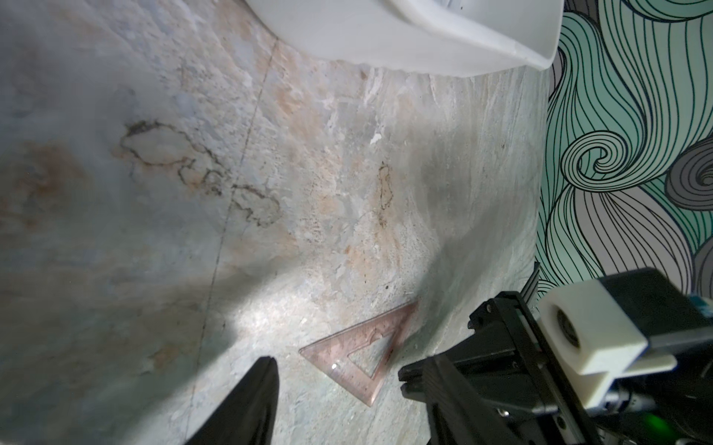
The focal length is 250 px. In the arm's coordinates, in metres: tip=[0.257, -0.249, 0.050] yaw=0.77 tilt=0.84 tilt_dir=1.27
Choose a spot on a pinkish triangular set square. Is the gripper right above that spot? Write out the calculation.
Pinkish triangular set square: at (339, 370)
Going straight down, the gripper lands at: (292, 327)
Gap right in the image ≈ 0.034 m
Gap up in the image ≈ -0.038 m
Image right, in the arm's axes = (cos(yaw), sin(yaw)) = (cos(0.77), sin(0.77)) = (0.718, 0.696)
Image up, in the arm's axes = (-sin(yaw), cos(yaw)) = (-0.696, 0.718)
Move = gap right × image right + gap up × image up = 0.034 × (0.718, 0.696) + (-0.038) × (-0.696, 0.718) = (0.051, -0.004) m
New position = tip + move = (0.257, -0.249) + (0.051, -0.004) = (0.308, -0.253) m
Length of the move = √(0.051² + (-0.004)²) = 0.051 m
Lined up (within 0.02 m)? 0.051 ≥ 0.02, so no
